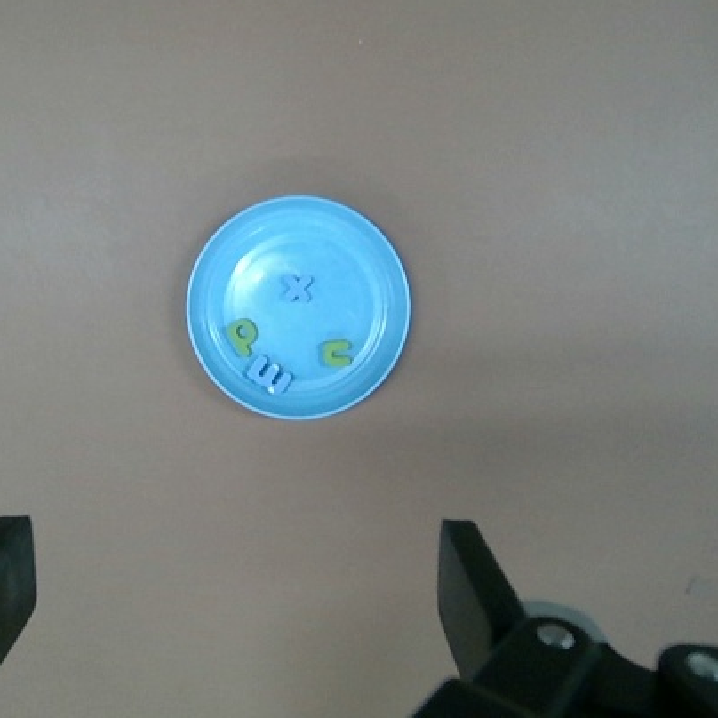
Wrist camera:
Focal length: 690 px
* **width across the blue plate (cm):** 20
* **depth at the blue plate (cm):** 63
